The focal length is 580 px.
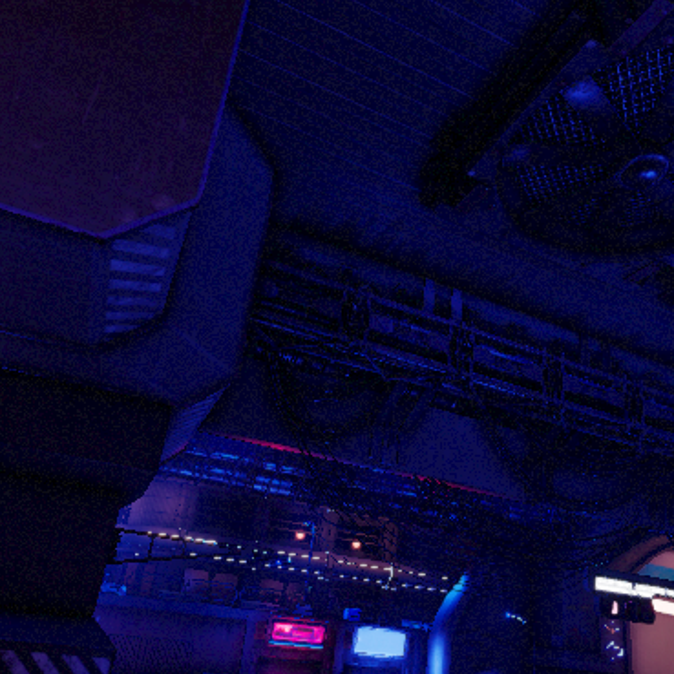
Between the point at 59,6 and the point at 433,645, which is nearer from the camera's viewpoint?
the point at 59,6

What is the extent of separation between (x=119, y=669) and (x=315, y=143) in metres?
27.7

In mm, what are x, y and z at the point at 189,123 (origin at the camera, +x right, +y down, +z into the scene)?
(-1532, -2173, 6461)

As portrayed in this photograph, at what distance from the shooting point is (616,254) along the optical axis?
1163 centimetres

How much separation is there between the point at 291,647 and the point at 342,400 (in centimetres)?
2183

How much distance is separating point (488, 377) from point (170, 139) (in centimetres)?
877

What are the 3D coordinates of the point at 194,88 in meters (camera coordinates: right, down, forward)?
(-1.51, -2.60, 6.67)

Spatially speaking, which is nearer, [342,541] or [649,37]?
[649,37]

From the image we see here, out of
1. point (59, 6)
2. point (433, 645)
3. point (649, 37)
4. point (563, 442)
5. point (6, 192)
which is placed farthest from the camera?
point (433, 645)

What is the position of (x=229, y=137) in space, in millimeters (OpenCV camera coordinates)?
(-1863, -3387, 10771)

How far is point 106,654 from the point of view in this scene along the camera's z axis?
7.92m

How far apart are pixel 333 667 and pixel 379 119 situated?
99.1ft

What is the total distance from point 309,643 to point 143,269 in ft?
98.8

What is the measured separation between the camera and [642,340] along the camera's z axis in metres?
16.3

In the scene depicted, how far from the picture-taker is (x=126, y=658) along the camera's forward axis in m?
27.5

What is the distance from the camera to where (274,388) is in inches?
539

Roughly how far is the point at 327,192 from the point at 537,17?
16.7 ft

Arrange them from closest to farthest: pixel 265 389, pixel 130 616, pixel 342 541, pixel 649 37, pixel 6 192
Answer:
pixel 6 192, pixel 649 37, pixel 265 389, pixel 130 616, pixel 342 541

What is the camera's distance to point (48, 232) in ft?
18.6

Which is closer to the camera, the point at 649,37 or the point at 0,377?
the point at 649,37

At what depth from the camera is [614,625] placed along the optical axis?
111 ft

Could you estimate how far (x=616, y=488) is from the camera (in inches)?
701

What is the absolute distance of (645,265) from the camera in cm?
1149
